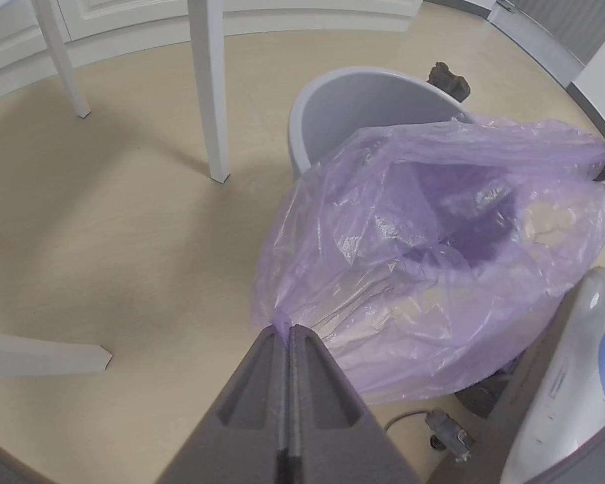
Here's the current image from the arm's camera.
Input: Distance, pixel (329, 118) to pixel (450, 57)? Give it in meters. Just the number.
Output: 1.040
Input: Pick the nearer of pixel (450, 57) and pixel (181, 11).
Output: pixel (181, 11)
Input: Tell me the distance between the camera and pixel (378, 43). Give it in meters. Just the number.
Output: 0.732
Input: Which of pixel (238, 45) or pixel (329, 118) is the shorter distance from the camera?
Output: pixel (329, 118)
